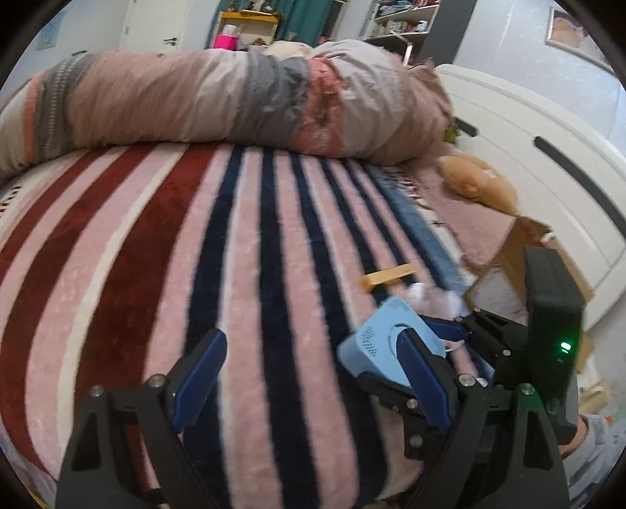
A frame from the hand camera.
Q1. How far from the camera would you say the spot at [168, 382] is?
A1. 2.7 in

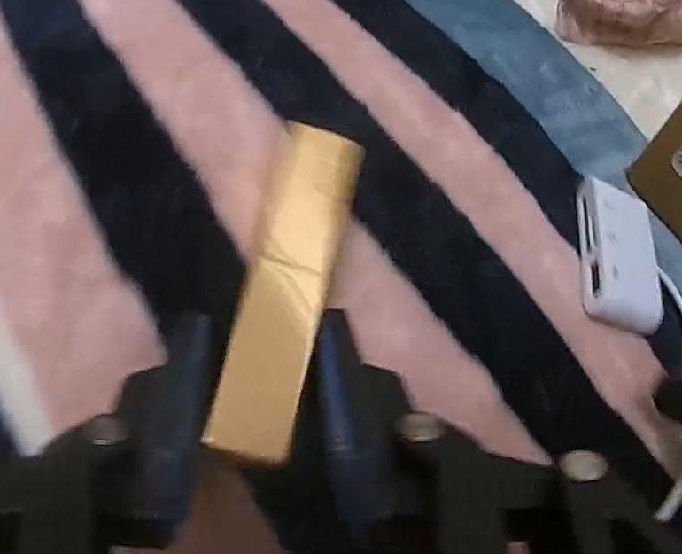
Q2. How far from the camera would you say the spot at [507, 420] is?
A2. 5.4 in

